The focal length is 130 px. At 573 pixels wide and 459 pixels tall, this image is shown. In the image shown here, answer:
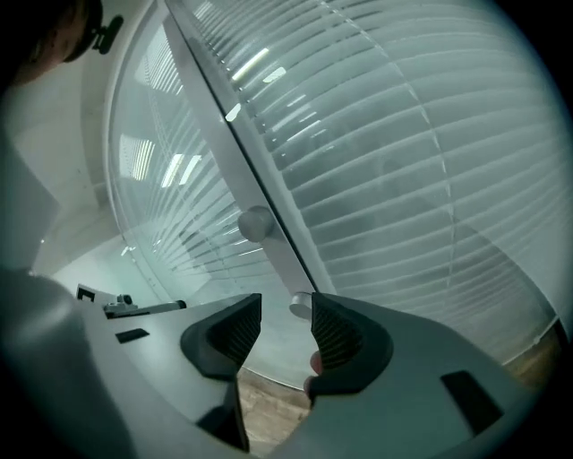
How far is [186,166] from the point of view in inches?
6.94

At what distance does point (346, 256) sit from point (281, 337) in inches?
10.73

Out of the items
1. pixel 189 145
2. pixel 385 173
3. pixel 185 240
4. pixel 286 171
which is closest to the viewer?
pixel 385 173

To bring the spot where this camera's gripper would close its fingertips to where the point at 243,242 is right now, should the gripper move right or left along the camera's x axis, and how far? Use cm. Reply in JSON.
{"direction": "left", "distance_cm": 5.0}

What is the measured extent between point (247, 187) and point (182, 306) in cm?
20.2

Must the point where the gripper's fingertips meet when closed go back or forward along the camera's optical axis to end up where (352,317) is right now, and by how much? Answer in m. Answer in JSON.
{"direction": "back", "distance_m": 0.051}

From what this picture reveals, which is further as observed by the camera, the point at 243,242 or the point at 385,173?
the point at 243,242

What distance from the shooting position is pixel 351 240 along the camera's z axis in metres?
0.12

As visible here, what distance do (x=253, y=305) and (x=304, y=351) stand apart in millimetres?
301

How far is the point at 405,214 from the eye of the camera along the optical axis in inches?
3.67

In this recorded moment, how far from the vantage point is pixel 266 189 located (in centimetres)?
12.4

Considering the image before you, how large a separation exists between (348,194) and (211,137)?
144 mm

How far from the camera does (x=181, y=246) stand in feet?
0.95

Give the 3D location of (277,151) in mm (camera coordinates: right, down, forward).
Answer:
(-8, -71, 116)

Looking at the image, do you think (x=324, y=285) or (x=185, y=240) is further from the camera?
(x=185, y=240)

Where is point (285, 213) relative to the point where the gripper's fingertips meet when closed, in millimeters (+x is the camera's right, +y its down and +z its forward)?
(7, -67, 25)

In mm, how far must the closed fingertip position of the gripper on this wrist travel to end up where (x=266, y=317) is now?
196

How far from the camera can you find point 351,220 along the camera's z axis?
0.12 metres

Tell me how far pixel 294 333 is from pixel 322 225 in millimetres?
239

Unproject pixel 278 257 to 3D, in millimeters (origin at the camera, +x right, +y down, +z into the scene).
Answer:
(-6, 29, 129)

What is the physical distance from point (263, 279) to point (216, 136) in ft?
0.63

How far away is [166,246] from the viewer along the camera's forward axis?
355mm

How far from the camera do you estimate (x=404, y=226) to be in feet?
0.32

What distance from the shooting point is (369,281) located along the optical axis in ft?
0.42

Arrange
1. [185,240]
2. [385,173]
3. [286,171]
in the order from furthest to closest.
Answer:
1. [185,240]
2. [286,171]
3. [385,173]

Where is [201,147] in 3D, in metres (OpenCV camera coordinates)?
(-0.112, -0.108, 0.149)

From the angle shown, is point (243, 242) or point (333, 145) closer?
point (333, 145)
